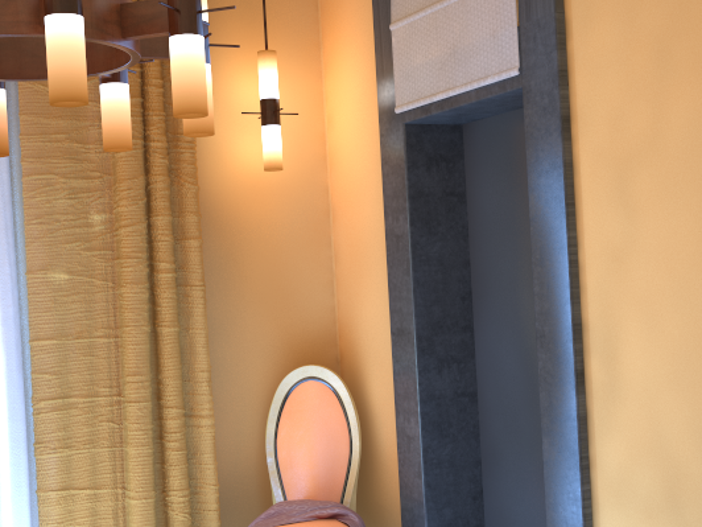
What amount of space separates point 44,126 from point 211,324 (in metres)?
1.15

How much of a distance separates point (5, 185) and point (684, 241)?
275 centimetres

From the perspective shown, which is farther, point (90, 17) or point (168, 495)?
point (168, 495)

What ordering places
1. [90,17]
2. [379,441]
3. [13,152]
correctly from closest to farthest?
[90,17], [13,152], [379,441]

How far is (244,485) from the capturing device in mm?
5351

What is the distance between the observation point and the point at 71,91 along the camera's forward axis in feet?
8.68

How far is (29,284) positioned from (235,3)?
1.63 meters

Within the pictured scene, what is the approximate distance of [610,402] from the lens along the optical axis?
12.5 ft

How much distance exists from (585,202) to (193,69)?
1.54 m

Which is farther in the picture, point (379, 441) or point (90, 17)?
point (379, 441)

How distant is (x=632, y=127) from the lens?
366 centimetres

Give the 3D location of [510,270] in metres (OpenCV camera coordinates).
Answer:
(0.64, 0.03, 4.73)

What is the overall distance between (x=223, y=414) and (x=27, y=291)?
1.05m

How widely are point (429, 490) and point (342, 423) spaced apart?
0.59 meters

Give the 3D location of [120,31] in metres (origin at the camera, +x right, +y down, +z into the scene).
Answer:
(-0.59, -0.59, 3.00)

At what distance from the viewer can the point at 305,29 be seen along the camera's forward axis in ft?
18.3

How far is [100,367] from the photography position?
4944mm

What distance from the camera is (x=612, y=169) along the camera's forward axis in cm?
375

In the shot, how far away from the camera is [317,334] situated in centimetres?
555

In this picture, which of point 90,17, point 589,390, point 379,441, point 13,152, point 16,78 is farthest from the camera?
point 379,441

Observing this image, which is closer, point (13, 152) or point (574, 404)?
point (574, 404)

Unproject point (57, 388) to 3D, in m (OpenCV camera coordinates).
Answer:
(-1.21, 0.52, 4.85)

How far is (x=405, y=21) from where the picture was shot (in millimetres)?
4782
